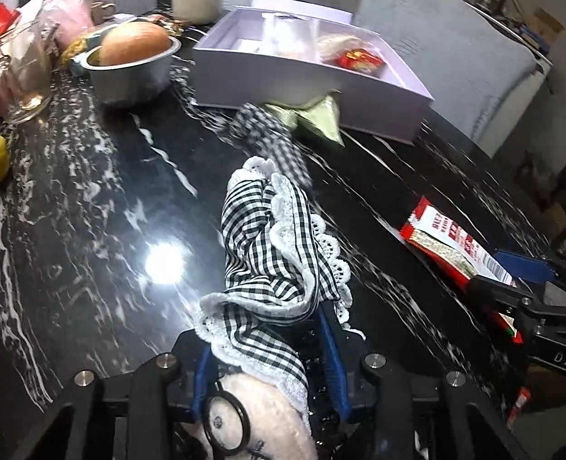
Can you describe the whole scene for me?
A black gripper reaches over a dark, shiny table, with a checked cloth item trimmed in white lace between its fingers. Around it on the table are a metal bowl holding something round and brown, a pale purple box with packaged items inside, and a red and white packet. A grey padded piece of furniture stands behind the table.
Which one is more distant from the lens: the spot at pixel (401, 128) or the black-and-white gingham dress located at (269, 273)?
the spot at pixel (401, 128)
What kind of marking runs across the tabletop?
It has white, marble-like veins.
